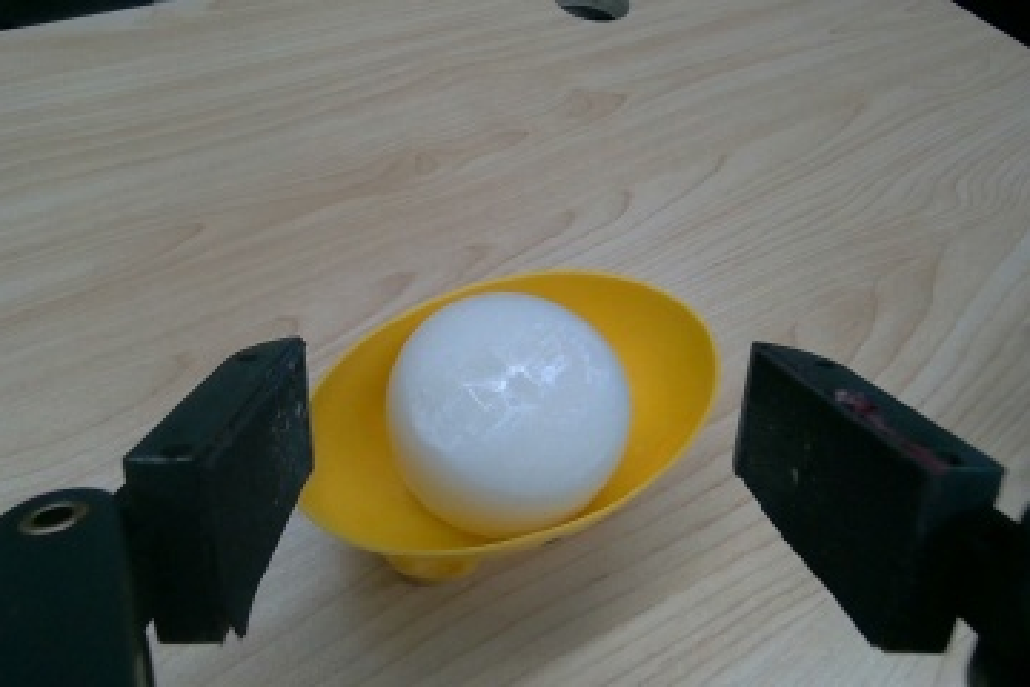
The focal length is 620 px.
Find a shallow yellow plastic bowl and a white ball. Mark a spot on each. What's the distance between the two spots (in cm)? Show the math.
Shallow yellow plastic bowl: pixel (359, 505), depth ≈ 16.6 cm
White ball: pixel (507, 385), depth ≈ 15.8 cm
Difference in the image plane ≈ 5.1 cm
Depth difference = 16.6 - 15.8 = 0.8 cm
Straight-line distance = sqrt(difference in the image plane^2 + depth difference^2) = sqrt(5.1^2 + 0.8^2) = 5.2 cm
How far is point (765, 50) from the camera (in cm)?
38.2
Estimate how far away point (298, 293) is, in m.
0.25
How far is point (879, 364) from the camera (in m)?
0.26
